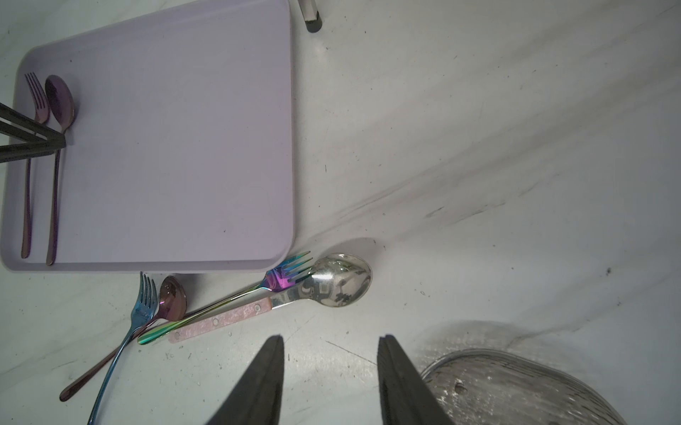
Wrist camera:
Side of the rainbow fork @ (280, 276) with respect to the end effector: left or right?
(A) right (B) left
B
Ignoring left-right and up-down, how far ahead of the fingers along the approach axis is the rainbow fork @ (280, 276)?
(A) 107 millimeters (B) 66 millimeters
A
pointing line of jaws within 20 millimeters of the silver spoon @ (339, 279)
(A) Yes (B) No
B
How far does the hand have to reach forward to get level with the silver spoon @ (339, 279)?
(A) 55 millimeters (B) 122 millimeters (C) 82 millimeters (D) 37 millimeters
C
